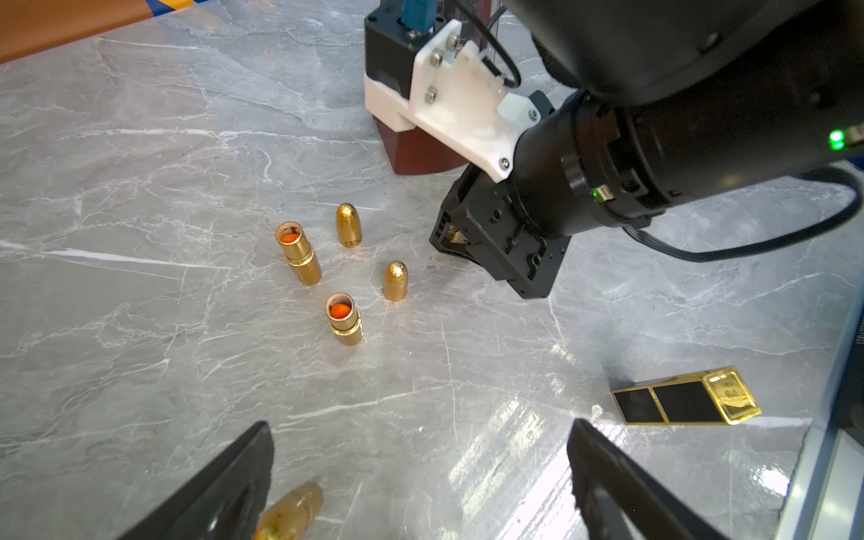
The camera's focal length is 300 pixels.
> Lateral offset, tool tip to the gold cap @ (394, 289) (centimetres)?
Left 2.1 centimetres
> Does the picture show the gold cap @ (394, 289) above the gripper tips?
Yes
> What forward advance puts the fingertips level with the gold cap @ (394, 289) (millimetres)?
127 millimetres
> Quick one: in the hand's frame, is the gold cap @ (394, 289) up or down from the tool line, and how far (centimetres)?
Down 2.8 centimetres
